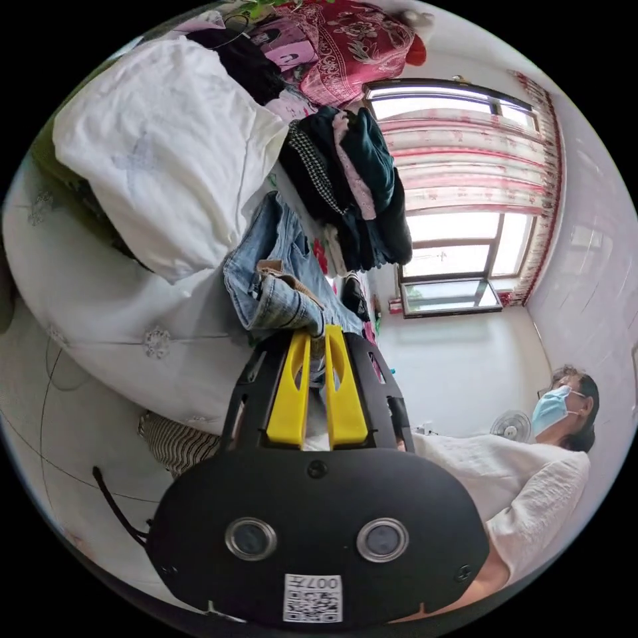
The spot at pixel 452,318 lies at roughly 3.23 m from the camera.
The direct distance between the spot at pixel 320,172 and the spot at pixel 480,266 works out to 3.87 m.
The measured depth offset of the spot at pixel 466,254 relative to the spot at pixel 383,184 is 2.14 m.
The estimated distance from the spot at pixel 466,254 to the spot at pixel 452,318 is 1.29 m.
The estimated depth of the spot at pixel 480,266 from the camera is 2.78 m.
